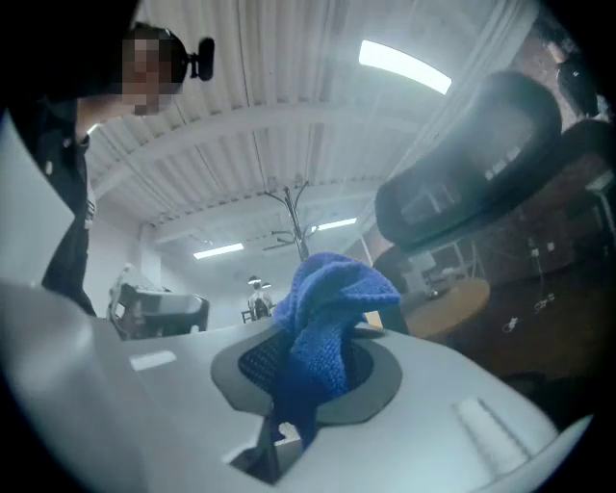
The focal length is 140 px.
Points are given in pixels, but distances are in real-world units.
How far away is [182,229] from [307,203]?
100.43 inches

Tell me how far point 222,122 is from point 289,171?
4.352 ft

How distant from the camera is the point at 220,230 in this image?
3.250m

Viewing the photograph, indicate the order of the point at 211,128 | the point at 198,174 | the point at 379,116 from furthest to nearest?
the point at 198,174
the point at 379,116
the point at 211,128

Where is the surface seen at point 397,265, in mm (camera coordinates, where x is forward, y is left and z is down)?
(277, -186, 44)

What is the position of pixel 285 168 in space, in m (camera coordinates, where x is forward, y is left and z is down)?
(2.188, 0.401, -1.245)

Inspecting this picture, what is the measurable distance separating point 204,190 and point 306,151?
1.777 m

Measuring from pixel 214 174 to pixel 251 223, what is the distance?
1.701 m

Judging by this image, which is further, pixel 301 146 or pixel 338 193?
pixel 338 193

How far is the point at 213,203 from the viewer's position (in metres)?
2.372

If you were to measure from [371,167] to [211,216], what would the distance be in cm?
330.1

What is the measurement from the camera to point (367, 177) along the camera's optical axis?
295.2 centimetres

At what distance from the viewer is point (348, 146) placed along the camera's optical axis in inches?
81.17

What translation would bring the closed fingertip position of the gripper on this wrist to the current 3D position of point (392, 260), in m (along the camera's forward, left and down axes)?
(0.184, -0.186, -0.018)

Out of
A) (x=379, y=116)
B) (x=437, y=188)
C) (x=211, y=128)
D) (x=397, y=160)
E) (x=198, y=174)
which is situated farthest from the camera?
(x=397, y=160)

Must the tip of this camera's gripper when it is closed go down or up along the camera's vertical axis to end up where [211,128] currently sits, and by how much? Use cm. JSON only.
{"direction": "up", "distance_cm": 123.4}

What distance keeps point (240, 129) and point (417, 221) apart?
1.763 meters

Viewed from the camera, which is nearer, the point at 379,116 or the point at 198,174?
the point at 379,116

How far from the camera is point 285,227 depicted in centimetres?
415.6

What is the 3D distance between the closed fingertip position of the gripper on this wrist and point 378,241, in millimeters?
4484

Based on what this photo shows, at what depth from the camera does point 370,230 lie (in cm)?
439.5

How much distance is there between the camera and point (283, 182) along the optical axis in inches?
98.09

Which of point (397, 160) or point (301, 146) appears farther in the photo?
point (397, 160)

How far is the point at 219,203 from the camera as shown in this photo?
7.993ft

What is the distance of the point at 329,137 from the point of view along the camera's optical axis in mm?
1828

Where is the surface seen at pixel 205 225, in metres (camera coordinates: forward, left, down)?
(2.388, 1.977, -0.350)

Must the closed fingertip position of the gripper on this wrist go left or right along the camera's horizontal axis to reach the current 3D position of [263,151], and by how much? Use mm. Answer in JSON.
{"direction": "left", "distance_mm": 649}
